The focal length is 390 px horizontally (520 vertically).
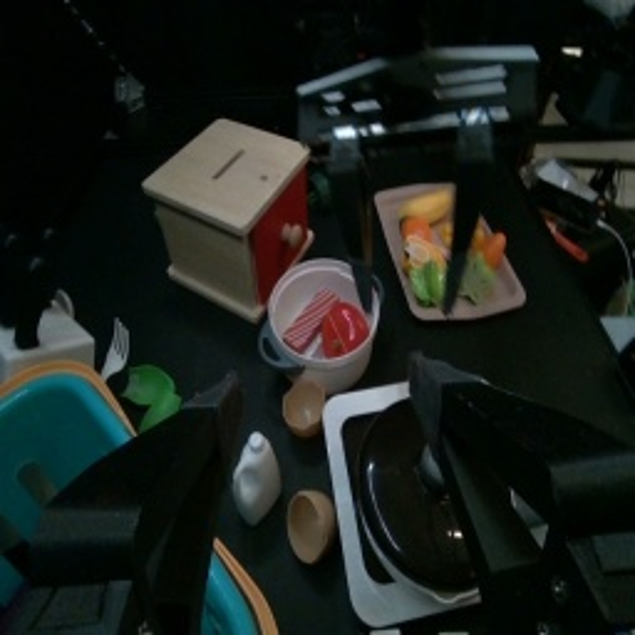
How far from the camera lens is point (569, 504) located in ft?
0.234

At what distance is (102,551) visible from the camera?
6.8 centimetres

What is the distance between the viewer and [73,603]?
67 millimetres

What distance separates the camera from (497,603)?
0.324ft

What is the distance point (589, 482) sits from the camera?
73 millimetres

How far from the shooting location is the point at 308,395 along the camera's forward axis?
1.309 feet

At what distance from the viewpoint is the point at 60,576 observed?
68mm
